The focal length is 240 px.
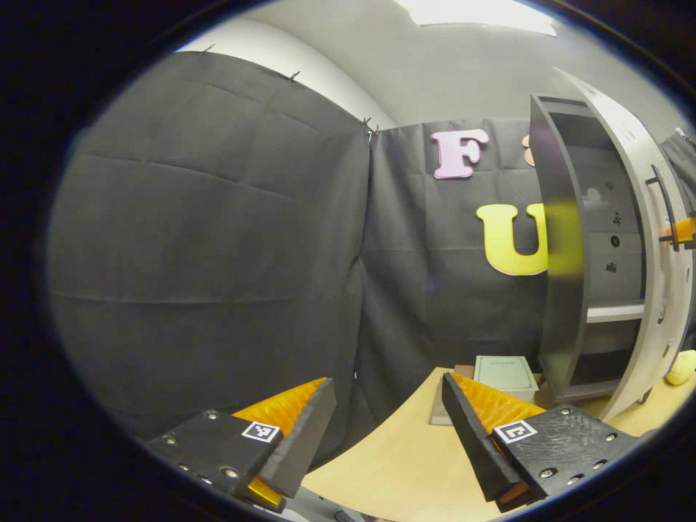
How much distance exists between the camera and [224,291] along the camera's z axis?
22.53 inches

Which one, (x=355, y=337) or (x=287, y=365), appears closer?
(x=287, y=365)

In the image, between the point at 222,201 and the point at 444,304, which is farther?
the point at 444,304

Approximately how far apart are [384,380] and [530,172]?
4.362 feet

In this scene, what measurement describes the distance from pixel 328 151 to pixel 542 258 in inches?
40.61

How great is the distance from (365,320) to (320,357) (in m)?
0.296

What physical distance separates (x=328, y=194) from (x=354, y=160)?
316 millimetres

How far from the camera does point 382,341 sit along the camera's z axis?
38.52 inches

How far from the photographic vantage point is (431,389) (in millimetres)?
651

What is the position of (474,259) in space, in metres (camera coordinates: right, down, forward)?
(0.494, -0.010, 0.815)

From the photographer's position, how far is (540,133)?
39.9 centimetres

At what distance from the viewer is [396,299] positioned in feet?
3.202

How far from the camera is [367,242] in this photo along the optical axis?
1.059m

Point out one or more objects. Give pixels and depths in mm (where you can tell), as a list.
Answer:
- grey cabinet (558, 246): 434 mm
- wooden table (390, 464)

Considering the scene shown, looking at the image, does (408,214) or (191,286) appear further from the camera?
(408,214)

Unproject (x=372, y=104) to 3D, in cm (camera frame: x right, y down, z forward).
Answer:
(16.2, -189.6, 194.7)

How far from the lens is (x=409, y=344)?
94.8 centimetres

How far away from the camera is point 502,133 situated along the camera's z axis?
816 millimetres
